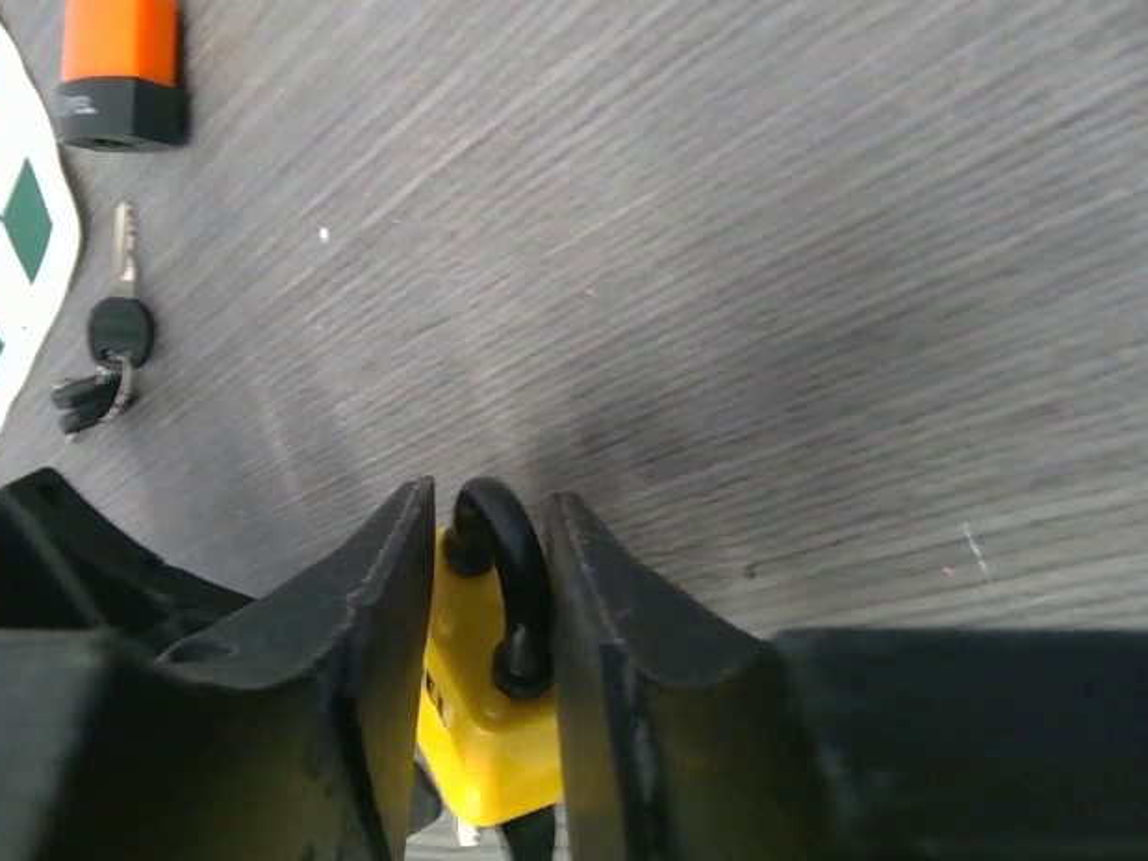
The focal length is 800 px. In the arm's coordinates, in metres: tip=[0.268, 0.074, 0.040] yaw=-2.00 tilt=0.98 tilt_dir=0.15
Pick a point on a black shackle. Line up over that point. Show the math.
Black shackle: pixel (509, 574)
Going straight down, the gripper lands at: (483, 508)
Offset right in the image ≈ 0.015 m
Offset up in the image ≈ -0.007 m
Image right, in the arm's axes = (cos(yaw), sin(yaw)) = (cos(-2.00), sin(-2.00)) = (-0.416, -0.909)
Image up, in the arm's axes = (-sin(yaw), cos(yaw)) = (0.909, -0.416)
Move = offset right × image right + offset up × image up = 0.015 × (-0.416, -0.909) + (-0.007) × (0.909, -0.416) = (-0.013, -0.011) m
Goal = tip + move = (0.268, 0.074) + (-0.013, -0.011) = (0.255, 0.063) m
Length of the move = √((-0.013)² + (-0.011)²) = 0.017 m
Already lined up (within 0.02 m)? 0.017 < 0.02, so yes
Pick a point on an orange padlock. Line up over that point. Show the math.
Orange padlock: pixel (123, 54)
Going straight down, the gripper lands at: (483, 508)
Offset right in the image ≈ -0.133 m
Offset up in the image ≈ 0.107 m
Image right, in the arm's axes = (cos(yaw), sin(yaw)) = (cos(-2.00), sin(-2.00)) = (-0.416, -0.909)
Image up, in the arm's axes = (-sin(yaw), cos(yaw)) = (0.909, -0.416)
Move = offset right × image right + offset up × image up = -0.133 × (-0.416, -0.909) + 0.107 × (0.909, -0.416) = (0.153, 0.076) m
Goal = tip + move = (0.268, 0.074) + (0.153, 0.076) = (0.421, 0.150) m
Length of the move = √(0.153² + 0.076²) = 0.171 m
Already lined up (within 0.02 m)? 0.171 ≥ 0.02, so no
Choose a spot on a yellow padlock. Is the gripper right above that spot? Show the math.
Yellow padlock: pixel (496, 711)
Going straight down, the gripper lands at: (483, 508)
Offset right in the image ≈ 0.012 m
Offset up in the image ≈ -0.032 m
Image right, in the arm's axes = (cos(yaw), sin(yaw)) = (cos(-2.00), sin(-2.00)) = (-0.416, -0.909)
Image up, in the arm's axes = (-sin(yaw), cos(yaw)) = (0.909, -0.416)
Move = offset right × image right + offset up × image up = 0.012 × (-0.416, -0.909) + (-0.032) × (0.909, -0.416) = (-0.034, 0.002) m
Goal = tip + move = (0.268, 0.074) + (-0.034, 0.002) = (0.234, 0.076) m
Length of the move = √((-0.034)² + 0.002²) = 0.034 m
Lined up (within 0.02 m)? 0.034 ≥ 0.02, so no
